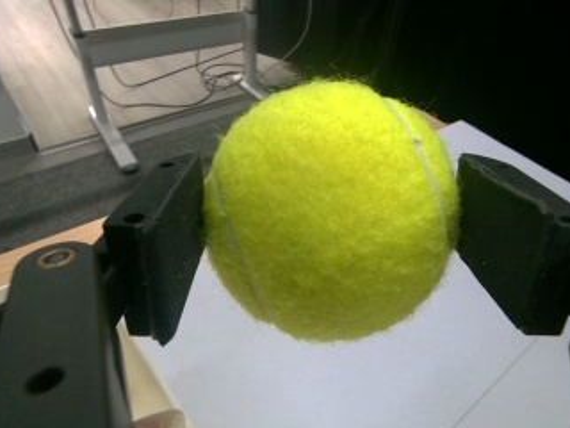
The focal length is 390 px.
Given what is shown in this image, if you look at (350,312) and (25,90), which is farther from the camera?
(25,90)

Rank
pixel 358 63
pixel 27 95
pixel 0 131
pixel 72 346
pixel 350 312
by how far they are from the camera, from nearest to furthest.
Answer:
pixel 72 346 → pixel 350 312 → pixel 0 131 → pixel 358 63 → pixel 27 95

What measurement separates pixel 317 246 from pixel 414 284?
23 mm

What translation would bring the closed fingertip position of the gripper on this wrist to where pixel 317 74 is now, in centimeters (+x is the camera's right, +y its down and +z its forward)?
(16.3, -71.6, 187.9)

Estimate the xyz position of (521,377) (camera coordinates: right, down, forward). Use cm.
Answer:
(21.3, 14.7, 33.6)

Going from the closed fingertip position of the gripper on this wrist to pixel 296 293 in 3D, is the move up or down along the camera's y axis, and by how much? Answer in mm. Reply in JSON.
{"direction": "down", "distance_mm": 20}

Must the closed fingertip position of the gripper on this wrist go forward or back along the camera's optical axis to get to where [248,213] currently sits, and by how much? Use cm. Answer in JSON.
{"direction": "back", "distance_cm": 3.2}

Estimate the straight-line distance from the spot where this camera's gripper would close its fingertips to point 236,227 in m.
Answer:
0.036

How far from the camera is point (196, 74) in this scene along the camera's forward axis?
2.251 metres

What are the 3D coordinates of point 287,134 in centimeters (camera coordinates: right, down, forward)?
(0.1, -1.5, 7.2)

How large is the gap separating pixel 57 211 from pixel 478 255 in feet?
5.065

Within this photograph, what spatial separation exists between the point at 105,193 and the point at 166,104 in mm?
704

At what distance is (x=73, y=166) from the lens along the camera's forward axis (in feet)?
5.163

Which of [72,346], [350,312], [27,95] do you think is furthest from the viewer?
[27,95]

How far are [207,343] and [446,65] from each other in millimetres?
1417

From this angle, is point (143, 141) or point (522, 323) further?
point (143, 141)

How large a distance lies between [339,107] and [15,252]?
473mm

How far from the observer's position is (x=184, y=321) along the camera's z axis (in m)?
0.357

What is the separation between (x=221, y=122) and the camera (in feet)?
6.204

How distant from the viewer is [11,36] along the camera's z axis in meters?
2.429

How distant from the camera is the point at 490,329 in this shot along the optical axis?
14.59 inches

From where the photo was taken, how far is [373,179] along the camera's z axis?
0.070 meters

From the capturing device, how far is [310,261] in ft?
0.235

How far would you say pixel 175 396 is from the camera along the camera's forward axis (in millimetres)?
306

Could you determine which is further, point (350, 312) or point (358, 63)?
point (358, 63)

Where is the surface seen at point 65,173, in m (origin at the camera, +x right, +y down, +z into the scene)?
(-0.849, -0.155, 1.534)

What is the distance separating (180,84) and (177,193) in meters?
2.240
